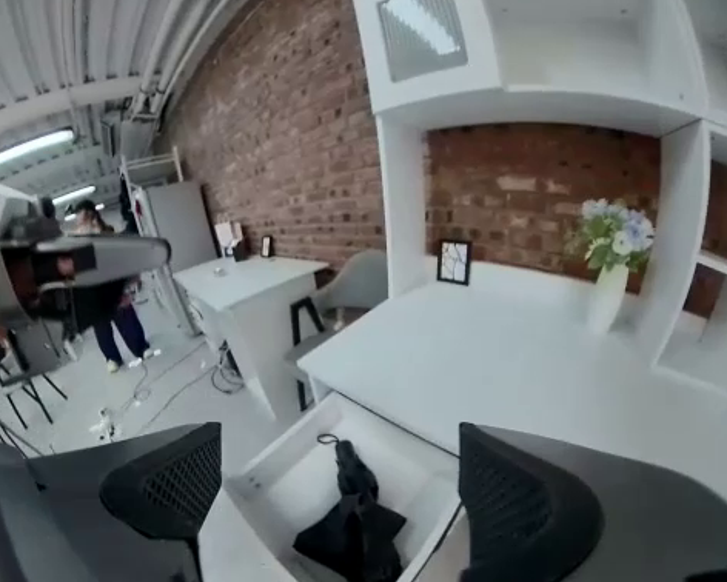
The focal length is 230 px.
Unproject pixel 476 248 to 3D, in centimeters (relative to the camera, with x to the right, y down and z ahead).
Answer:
(38.5, -14.7, 76.3)

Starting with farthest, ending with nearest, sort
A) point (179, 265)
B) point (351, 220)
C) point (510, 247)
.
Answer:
point (179, 265) > point (351, 220) > point (510, 247)

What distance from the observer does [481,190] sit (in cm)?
68.6

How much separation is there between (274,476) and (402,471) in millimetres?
259

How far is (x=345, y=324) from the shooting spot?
4.332ft

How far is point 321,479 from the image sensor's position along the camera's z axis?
0.38 m

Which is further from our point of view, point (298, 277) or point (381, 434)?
point (298, 277)

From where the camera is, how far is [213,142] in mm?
1438

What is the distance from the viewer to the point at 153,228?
1401 mm

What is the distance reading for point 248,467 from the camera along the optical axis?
332 millimetres

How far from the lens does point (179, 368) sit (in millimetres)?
1381

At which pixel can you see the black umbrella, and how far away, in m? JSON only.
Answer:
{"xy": [356, 528], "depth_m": 0.236}

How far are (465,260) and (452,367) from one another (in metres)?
0.42

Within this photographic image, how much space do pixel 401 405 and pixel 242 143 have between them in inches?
65.52

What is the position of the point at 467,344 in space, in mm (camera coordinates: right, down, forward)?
(217, 107, 460)

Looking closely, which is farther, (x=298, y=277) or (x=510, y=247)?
(x=298, y=277)

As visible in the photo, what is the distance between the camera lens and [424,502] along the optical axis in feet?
1.07

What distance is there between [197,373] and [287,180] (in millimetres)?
1408

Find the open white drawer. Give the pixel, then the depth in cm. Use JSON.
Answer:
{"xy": [271, 473], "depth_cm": 36.0}
